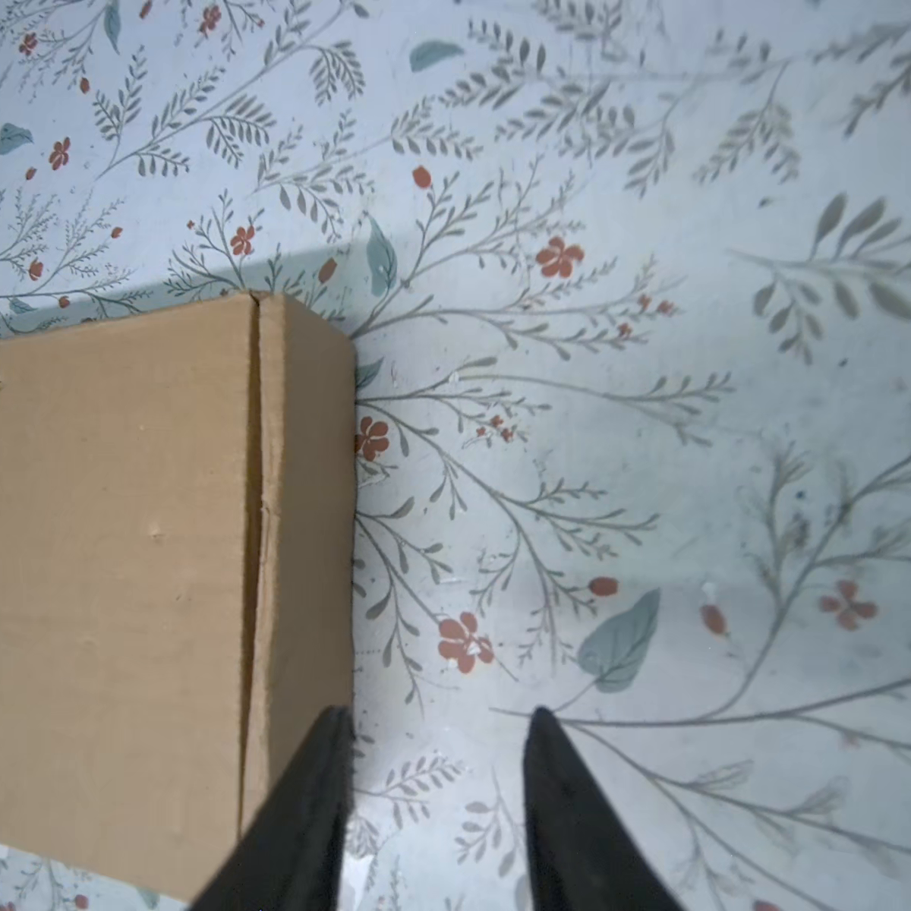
- Which direction and how far sideways to align the fingertips with the cardboard box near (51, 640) (inches)? Tell me briefly.
- I'd say 5 inches left.
